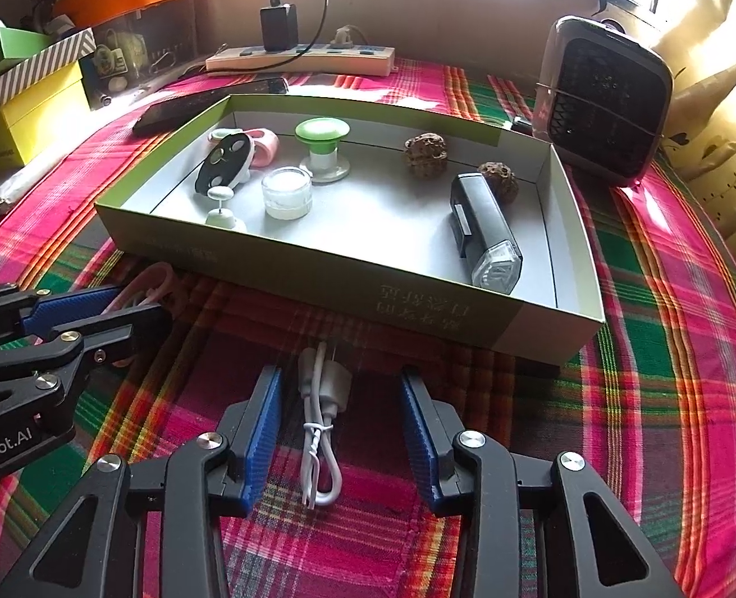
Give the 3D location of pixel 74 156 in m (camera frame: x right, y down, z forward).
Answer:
(-0.304, -0.149, 0.242)

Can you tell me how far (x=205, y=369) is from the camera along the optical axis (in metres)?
0.13

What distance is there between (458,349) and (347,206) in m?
0.10

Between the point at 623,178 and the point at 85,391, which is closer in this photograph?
the point at 85,391

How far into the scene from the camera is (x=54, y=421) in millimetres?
57

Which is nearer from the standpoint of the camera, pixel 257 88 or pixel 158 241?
pixel 158 241

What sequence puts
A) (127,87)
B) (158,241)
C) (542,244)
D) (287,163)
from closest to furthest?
1. (158,241)
2. (542,244)
3. (287,163)
4. (127,87)

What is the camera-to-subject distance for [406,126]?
0.698 feet

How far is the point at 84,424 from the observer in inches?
4.07

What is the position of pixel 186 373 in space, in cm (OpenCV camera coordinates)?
(-7.4, 3.1, 12.5)

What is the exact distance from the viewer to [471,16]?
0.38 metres

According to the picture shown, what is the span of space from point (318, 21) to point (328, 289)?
54.9cm

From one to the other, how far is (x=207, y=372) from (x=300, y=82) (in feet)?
1.13

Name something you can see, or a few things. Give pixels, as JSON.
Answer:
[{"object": "bundled white charging cable", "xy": [322, 416]}]

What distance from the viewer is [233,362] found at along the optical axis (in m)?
0.13

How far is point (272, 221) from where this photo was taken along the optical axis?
0.18 meters

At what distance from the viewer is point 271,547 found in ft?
0.29

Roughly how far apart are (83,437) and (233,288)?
0.10 meters
